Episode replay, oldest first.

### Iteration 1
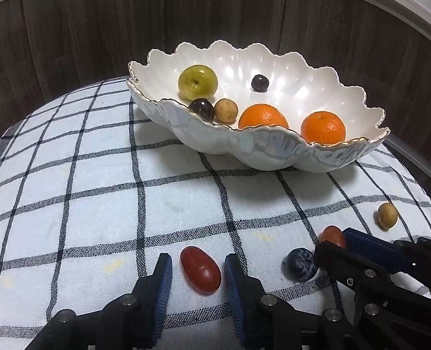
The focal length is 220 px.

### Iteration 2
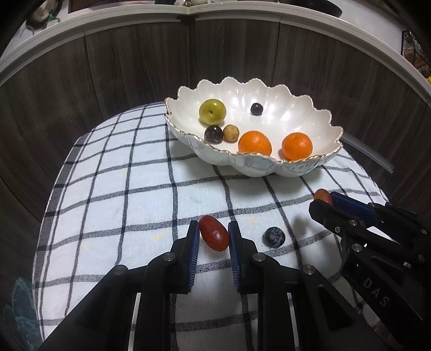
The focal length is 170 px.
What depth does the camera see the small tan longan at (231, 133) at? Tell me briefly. Looks like 240 millimeters.
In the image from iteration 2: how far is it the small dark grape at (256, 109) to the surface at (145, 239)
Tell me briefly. About 305 millimeters, straight-line.
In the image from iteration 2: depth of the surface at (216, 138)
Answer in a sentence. The depth is 242 millimeters.
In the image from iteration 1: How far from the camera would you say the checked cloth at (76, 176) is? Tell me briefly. 163 millimeters or so.
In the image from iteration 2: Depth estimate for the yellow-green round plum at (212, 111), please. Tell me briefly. Close to 258 millimeters.
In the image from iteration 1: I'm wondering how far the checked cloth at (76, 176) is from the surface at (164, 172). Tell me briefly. 81 millimeters or so.
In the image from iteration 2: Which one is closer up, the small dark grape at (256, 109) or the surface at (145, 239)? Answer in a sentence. That would be the surface at (145, 239).
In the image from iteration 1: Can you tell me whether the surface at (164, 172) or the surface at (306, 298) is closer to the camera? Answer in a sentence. The surface at (306, 298) is closer to the camera.
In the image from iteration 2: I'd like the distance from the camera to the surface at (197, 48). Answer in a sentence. I'd estimate 525 millimeters.
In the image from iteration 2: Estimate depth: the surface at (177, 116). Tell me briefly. About 233 millimeters from the camera.
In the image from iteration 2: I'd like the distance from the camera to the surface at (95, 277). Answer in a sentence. It's about 116 millimeters away.
